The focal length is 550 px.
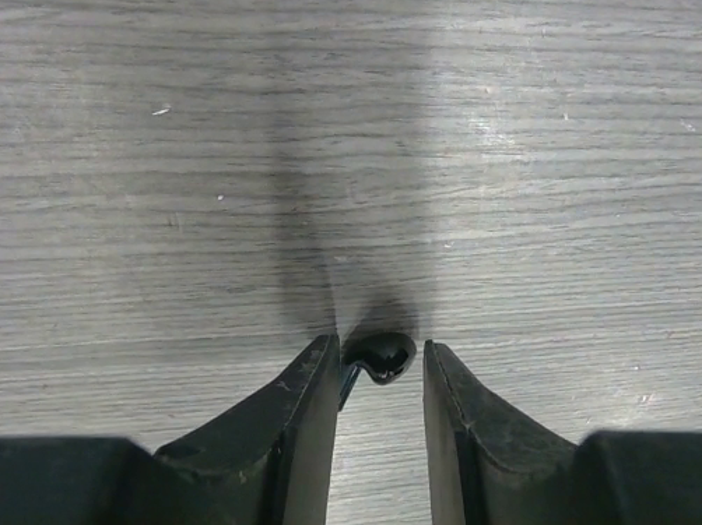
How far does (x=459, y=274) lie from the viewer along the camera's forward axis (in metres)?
0.148

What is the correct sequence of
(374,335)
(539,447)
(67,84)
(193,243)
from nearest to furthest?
(539,447), (67,84), (193,243), (374,335)

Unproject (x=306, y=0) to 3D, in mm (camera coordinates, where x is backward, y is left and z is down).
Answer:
(-111, 9, -52)

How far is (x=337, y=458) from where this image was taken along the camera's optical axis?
17.6cm

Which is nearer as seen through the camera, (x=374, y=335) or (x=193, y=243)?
(x=193, y=243)

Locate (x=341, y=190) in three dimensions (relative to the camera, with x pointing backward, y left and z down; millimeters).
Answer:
(-131, 2, -17)

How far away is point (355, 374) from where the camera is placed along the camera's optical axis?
157 millimetres

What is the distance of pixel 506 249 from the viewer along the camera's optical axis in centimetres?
14.6

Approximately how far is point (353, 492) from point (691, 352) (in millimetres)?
125

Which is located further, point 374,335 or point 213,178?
point 374,335

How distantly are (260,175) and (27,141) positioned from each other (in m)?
0.047

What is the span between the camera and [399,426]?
17.3 centimetres

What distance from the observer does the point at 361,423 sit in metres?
0.170

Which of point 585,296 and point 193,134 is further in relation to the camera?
point 585,296

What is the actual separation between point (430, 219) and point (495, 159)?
2.2 cm

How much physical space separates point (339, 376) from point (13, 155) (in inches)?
3.51

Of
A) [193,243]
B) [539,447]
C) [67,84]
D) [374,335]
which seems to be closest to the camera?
[539,447]

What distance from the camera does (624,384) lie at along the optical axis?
179 millimetres

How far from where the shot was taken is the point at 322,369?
0.380 ft

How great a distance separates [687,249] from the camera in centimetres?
15.5

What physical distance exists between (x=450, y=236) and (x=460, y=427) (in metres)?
0.068

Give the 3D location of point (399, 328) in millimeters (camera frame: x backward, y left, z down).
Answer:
(-154, -14, 19)

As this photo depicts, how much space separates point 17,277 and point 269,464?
0.312ft
